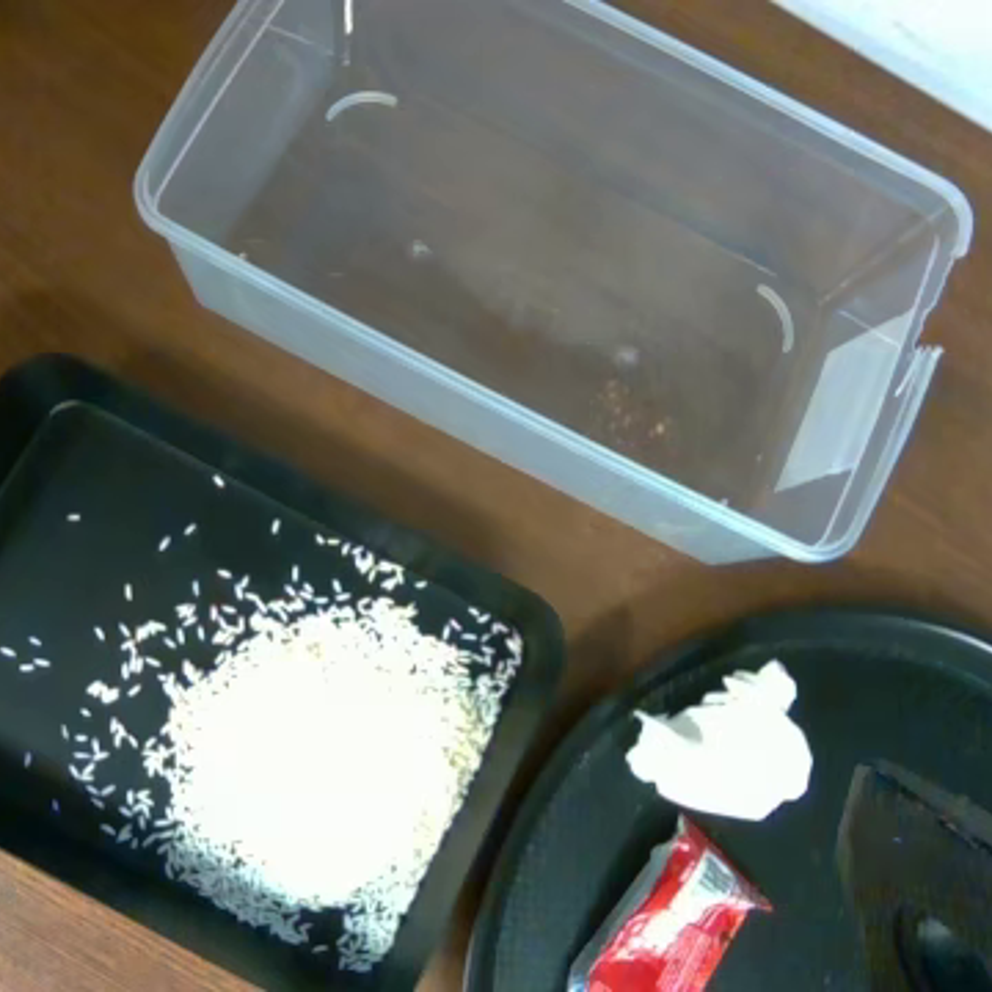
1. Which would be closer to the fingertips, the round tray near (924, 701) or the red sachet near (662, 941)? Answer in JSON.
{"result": "red sachet"}
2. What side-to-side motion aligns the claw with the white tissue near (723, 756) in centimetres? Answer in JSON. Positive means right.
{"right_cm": 13.1}
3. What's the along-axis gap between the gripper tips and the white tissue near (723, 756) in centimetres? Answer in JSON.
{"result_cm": 22.3}
